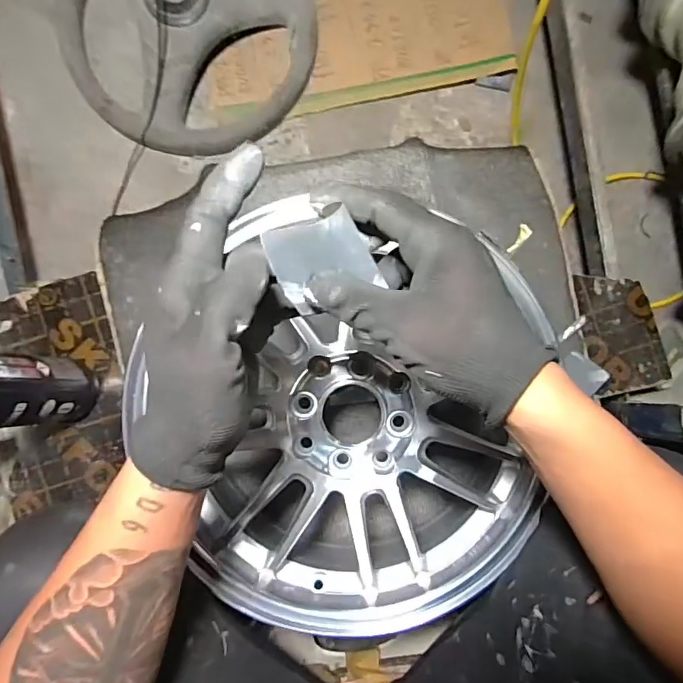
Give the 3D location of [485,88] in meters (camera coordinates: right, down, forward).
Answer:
(0.254, -0.433, 0.884)

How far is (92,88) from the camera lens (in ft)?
2.866

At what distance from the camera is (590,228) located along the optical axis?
71.1cm

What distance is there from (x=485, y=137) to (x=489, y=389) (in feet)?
2.569

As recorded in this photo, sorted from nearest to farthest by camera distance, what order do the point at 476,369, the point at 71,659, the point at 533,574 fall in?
the point at 476,369 < the point at 71,659 < the point at 533,574

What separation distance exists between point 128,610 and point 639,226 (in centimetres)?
95.5

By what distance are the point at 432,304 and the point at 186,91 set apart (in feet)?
2.557

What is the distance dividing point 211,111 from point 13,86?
346 mm

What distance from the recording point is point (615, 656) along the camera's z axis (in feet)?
1.051

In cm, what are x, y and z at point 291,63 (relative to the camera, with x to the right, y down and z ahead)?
(-7.7, -45.3, 86.8)

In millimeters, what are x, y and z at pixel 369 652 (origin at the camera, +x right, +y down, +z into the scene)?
(39, 423, 635)

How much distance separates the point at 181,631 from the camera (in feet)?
1.274

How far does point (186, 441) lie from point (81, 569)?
101 millimetres

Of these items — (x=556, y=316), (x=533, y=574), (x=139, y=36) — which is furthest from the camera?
(x=139, y=36)

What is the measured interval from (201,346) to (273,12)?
84.4 cm

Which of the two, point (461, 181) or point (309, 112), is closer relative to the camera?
point (461, 181)

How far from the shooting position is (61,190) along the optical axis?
0.887m

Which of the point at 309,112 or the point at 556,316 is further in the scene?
the point at 309,112

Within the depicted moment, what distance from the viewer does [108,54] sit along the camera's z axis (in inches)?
36.03

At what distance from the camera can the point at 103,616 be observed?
0.273m

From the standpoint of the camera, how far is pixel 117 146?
0.886 m

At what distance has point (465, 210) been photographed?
670 mm

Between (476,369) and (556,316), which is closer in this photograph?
(476,369)
